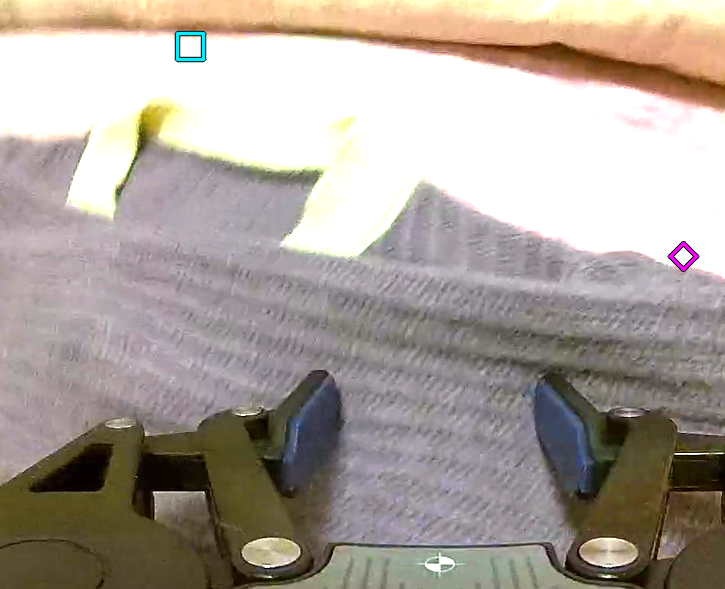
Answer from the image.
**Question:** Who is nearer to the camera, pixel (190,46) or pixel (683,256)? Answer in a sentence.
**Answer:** Out of pixel (190,46) and pixel (683,256), closest to the camera is pixel (683,256).

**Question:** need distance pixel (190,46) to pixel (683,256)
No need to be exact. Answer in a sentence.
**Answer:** The Euclidean distance from pixel (190,46) to pixel (683,256) measures 13 inches.

